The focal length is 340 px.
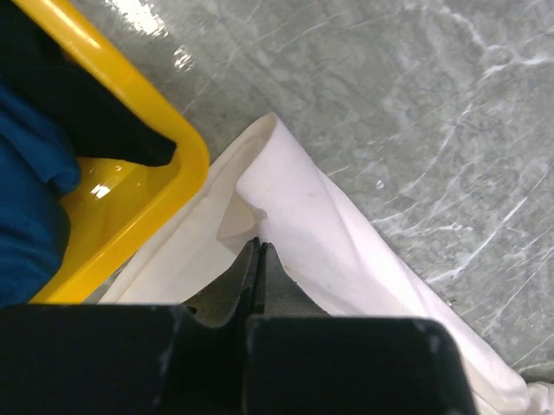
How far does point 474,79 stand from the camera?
24.8cm

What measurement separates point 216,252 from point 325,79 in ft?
0.437

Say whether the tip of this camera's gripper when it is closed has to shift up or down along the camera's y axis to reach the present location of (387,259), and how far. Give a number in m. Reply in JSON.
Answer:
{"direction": "down", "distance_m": 0.024}

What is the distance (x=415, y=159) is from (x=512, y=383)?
38.3 cm

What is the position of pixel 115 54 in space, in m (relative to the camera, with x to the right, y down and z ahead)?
(-0.057, -0.056, 0.120)

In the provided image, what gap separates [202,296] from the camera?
3.41 inches

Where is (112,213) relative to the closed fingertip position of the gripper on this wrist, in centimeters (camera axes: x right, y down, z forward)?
(-7.4, -1.6, 1.6)

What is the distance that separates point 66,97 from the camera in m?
0.125

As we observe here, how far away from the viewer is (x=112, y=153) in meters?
0.160

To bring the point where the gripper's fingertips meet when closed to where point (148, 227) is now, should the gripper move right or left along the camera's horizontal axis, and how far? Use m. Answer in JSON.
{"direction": "left", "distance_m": 0.049}

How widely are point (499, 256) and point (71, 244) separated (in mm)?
375

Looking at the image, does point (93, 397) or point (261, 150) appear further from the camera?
point (261, 150)

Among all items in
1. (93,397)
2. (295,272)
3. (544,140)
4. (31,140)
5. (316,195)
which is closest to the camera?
(93,397)

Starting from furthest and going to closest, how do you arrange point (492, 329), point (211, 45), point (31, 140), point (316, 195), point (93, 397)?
1. point (492, 329)
2. point (316, 195)
3. point (211, 45)
4. point (31, 140)
5. point (93, 397)

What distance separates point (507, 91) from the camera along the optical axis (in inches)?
10.33

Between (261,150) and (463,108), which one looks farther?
(463,108)

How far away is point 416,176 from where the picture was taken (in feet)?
0.868

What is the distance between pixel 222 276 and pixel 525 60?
291mm

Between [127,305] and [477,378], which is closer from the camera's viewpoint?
[127,305]

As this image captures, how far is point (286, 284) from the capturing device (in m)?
0.097

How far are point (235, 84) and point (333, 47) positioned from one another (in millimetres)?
65

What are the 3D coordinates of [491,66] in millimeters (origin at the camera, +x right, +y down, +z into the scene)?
(160, -107, 248)

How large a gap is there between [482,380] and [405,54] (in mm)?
413

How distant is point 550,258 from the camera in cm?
37.6

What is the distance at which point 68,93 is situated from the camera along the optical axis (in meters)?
0.124

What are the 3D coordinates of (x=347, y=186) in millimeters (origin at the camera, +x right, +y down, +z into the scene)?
(52, -17, 246)

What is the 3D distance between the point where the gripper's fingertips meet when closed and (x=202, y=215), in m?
0.080
